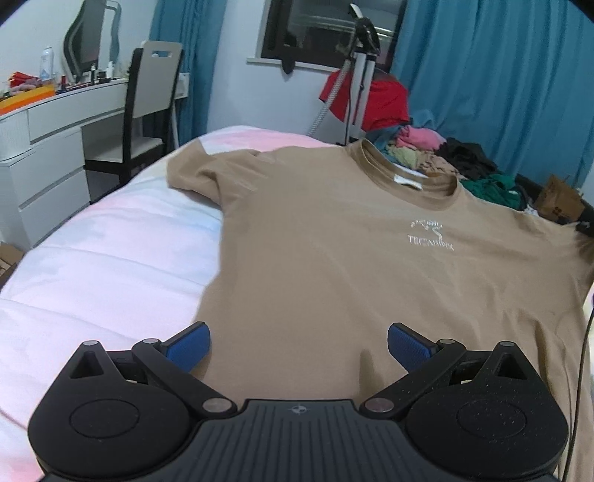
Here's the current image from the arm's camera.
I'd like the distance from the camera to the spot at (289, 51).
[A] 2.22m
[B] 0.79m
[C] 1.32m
[C]
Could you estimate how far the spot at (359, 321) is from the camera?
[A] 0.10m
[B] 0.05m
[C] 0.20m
[C]
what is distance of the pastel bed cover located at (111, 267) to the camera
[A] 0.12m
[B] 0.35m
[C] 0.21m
[C]
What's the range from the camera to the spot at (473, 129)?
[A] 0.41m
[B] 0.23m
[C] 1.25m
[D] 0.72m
[C]
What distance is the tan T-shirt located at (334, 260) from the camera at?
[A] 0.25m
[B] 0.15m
[A]
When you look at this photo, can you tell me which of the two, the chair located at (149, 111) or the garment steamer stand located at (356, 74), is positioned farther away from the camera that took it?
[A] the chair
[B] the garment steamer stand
[A]
